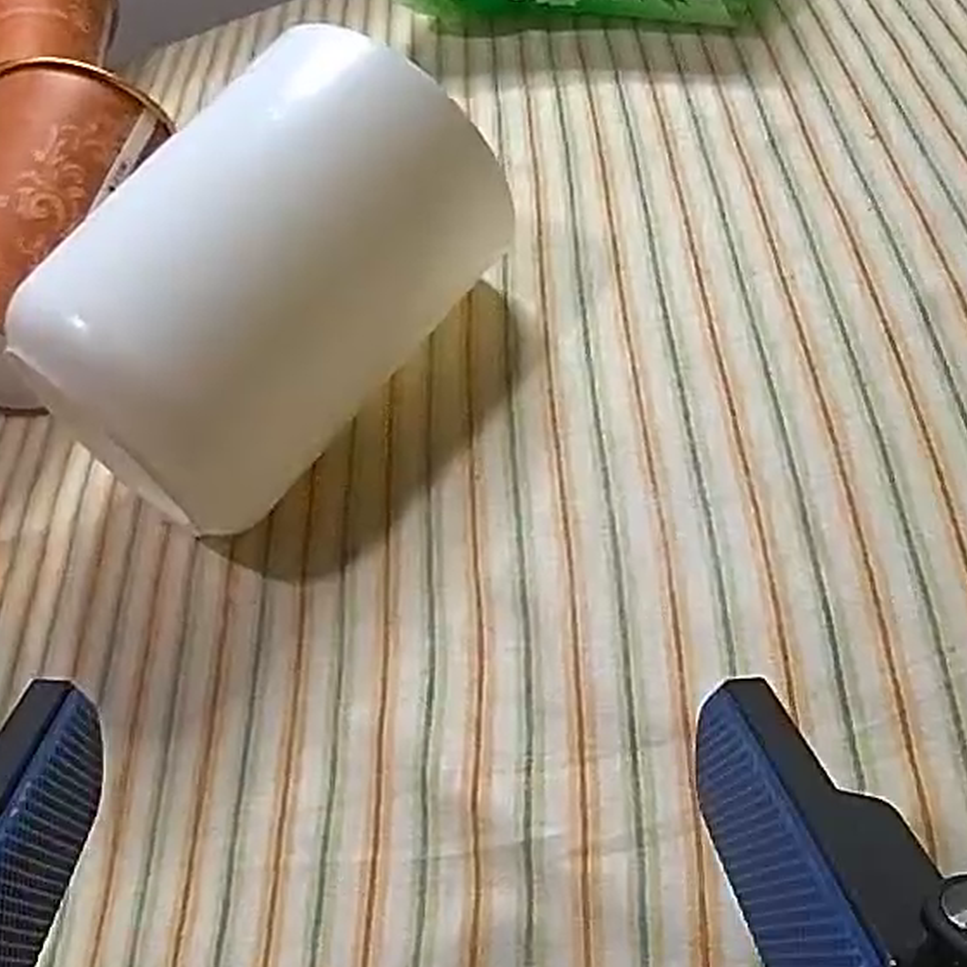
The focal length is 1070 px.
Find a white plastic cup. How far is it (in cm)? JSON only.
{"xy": [290, 247], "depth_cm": 19.9}
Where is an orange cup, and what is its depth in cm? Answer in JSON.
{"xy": [59, 130], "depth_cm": 27.7}
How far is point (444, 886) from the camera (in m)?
0.166
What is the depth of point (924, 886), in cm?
7.4
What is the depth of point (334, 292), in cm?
20.4
